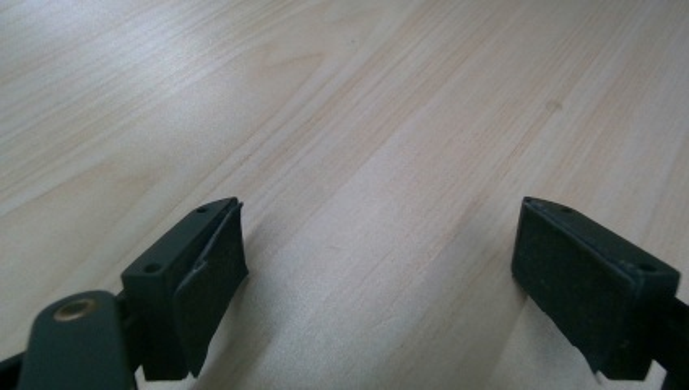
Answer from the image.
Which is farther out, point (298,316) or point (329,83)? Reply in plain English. Looks like point (329,83).
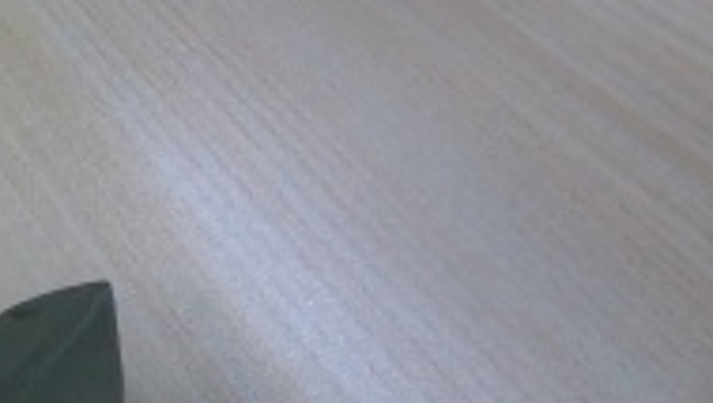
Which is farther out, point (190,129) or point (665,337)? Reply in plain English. Looks like point (190,129).
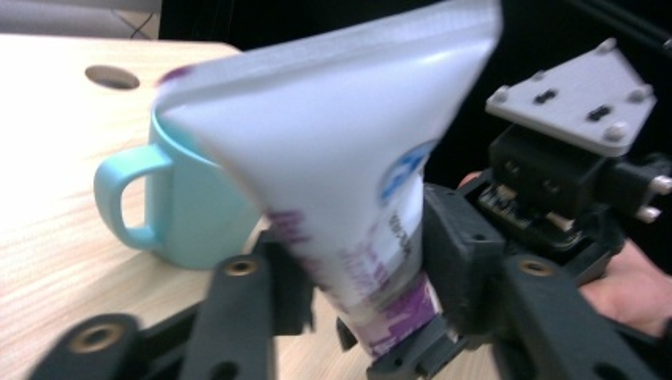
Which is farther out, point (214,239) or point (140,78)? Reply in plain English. Looks like point (140,78).
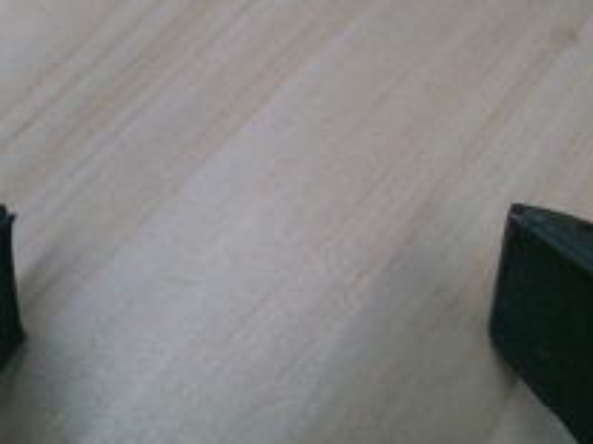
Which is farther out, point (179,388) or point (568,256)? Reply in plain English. Looks like point (179,388).
